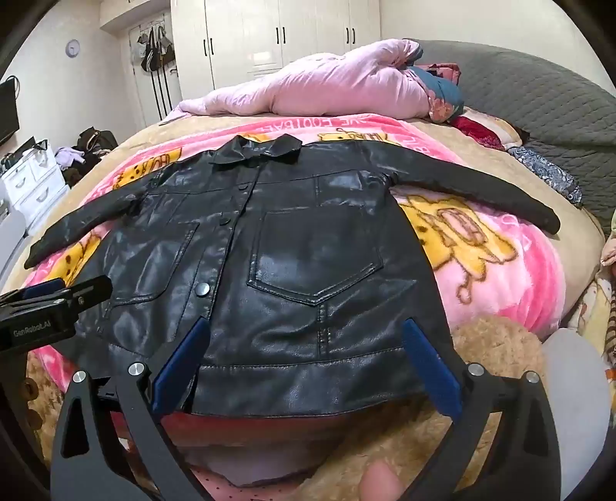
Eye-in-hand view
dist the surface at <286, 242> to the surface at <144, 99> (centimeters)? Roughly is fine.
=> 367 cm
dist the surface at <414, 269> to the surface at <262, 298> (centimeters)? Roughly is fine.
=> 14 cm
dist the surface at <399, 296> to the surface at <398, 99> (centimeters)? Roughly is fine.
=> 96 cm
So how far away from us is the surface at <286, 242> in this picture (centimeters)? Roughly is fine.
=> 26 cm
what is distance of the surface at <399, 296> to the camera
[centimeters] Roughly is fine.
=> 19 cm
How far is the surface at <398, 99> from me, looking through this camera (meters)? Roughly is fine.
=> 0.79 m
